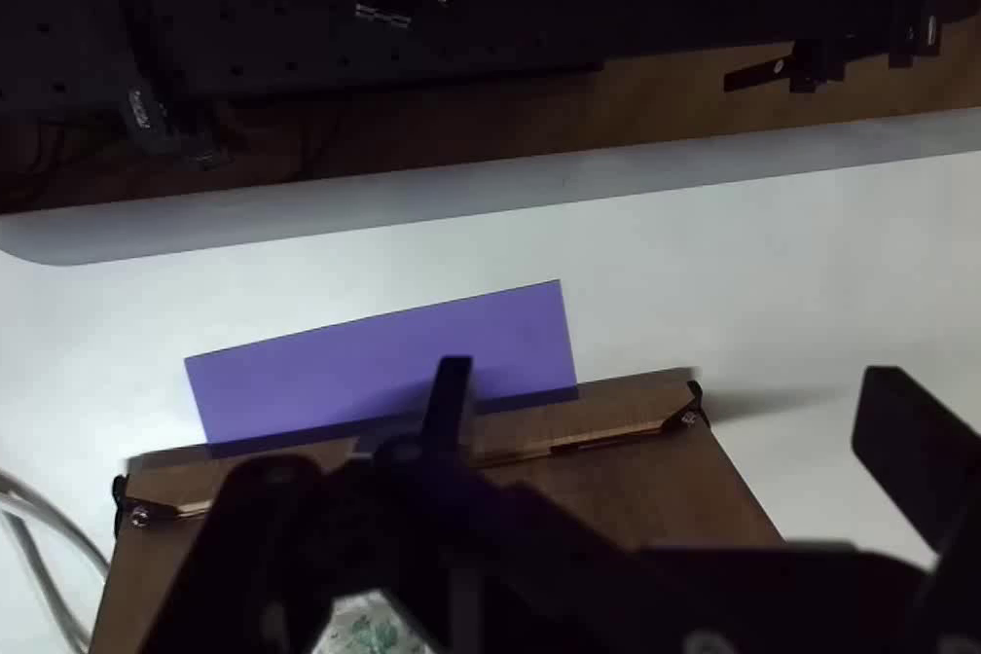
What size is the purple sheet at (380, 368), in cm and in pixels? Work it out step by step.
Actual span ≈ 25.4 cm
Edges: (197, 403), (567, 333)
Span in pixels = √((567 - 197)² + (403 - 333)²) = 377 px
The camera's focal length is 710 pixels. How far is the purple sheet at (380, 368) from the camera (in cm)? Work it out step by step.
Depth = focal length · actual span / span in pixels = 710 · 25.4 / 377 = 47.8 cm
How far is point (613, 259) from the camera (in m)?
0.52
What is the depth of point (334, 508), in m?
0.11
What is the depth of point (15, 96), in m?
0.38
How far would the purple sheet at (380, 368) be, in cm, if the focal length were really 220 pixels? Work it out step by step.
Depth = focal length · actual span / span in pixels = 220 · 25.4 / 377 = 14.8 cm
